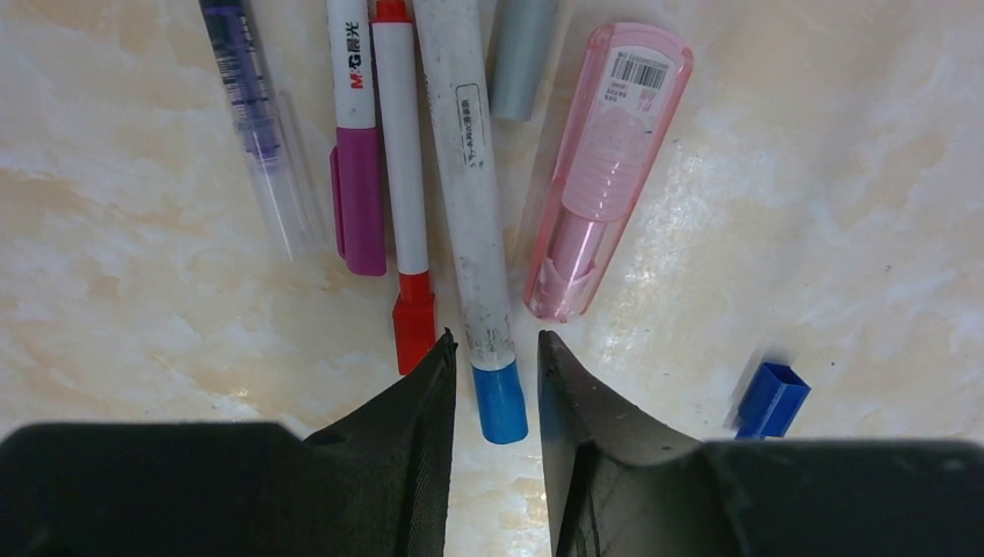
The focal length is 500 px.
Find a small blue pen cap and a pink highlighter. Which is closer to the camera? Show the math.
Small blue pen cap: pixel (776, 391), depth ≈ 16.9 cm
Pink highlighter: pixel (637, 66), depth ≈ 12.1 cm
Compare the depths: 12.1 < 16.9
Closer to the camera: pink highlighter
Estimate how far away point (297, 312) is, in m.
0.162
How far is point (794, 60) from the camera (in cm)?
13.6
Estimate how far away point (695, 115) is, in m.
0.141
